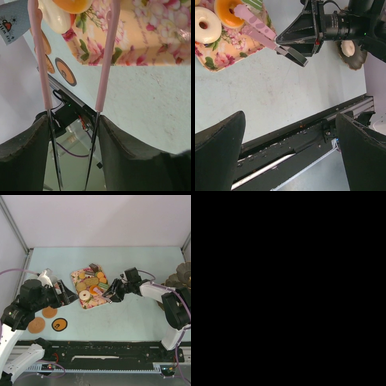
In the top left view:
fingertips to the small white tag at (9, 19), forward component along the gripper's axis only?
23 cm.
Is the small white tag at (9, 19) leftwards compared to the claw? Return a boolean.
True
